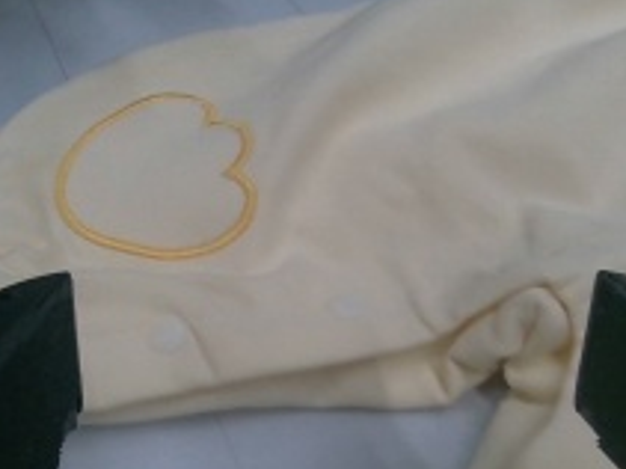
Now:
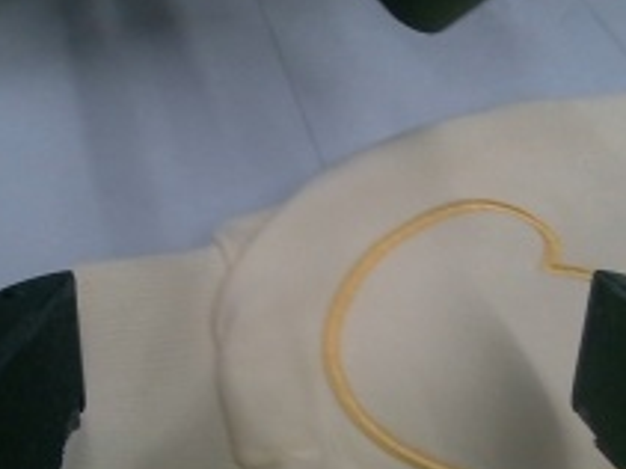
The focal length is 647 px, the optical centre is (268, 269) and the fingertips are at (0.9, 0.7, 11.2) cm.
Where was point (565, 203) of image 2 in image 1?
[224, 88]
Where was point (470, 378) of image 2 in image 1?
[155, 196]
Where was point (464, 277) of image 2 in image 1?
[153, 141]
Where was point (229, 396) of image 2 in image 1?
out of view
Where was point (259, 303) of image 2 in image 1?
[3, 165]
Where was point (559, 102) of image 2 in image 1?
[226, 30]
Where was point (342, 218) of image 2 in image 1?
[70, 115]
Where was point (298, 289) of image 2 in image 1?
[39, 161]
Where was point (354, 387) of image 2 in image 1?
[73, 210]
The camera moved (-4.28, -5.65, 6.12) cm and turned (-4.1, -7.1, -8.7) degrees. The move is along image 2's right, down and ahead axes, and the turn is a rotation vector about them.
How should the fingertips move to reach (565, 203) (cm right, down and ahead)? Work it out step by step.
Same point in image 1: (224, 88)
Lens distortion: small
Corrected for the turn = (224, 88) rotated by (4.1, 7.1, 8.7) degrees = (336, 38)
Disparity in x = 336 - 565 = -229 px
Pixels from centre = 336 - 268 = 68 px
Depth = (focal length * move right - pixels from centre * move ahead) / disparity = (647 * (-4.28) - 68 * 6.12) / (-229) = (-2769.16 - 416.16) / (-229) = -3185.32 / (-229) = 13.9 cm
Right of the camera = (x - centre x) * depth / focal length = (565 - 268) * 13.9 / 647 = 6.4 cm
Down from the camera = (y - centre y) * depth / focal length = (203 - 269) * 13.9 / 647 = -1.4 cm
Offset = (right, down, depth) - fingertips = (6.4, -1.4, 13.9) - (0.9, 0.7, 11.2) = (5.5, -2.1, 2.7) cm
Would the fingertips close on that exact spot? no
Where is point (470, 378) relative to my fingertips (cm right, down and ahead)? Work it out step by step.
Same point in image 1: (155, 196)
Lens distortion: small
Corrected for the turn = (155, 196) rotated by (4.1, 7.1, 8.7) degrees = (251, 140)
Disparity in y = 140 - 378 = -238 px
Pixels from centre = 140 - 269 = -129 px
Depth = (focal length * move down - pixels from centre * move ahead) / disparity = (647 * (-5.65) - (-129) * 6.12) / (-238) = (-3655.55 - (-789.48)) / (-238) = -2866.07 / (-238) = 12.0 cm
Right of the camera = (x - centre x) * depth / focal length = (470 - 268) * 12.0 / 647 = 3.7 cm
Down from the camera = (y - centre y) * depth / focal length = (378 - 269) * 12.0 / 647 = 2.0 cm
Offset = (right, down, depth) - fingertips = (3.7, 2.0, 12.0) - (0.9, 0.7, 11.2) = (2.8, 1.3, 0.8) cm
Would the fingertips close on that exact spot? maybe
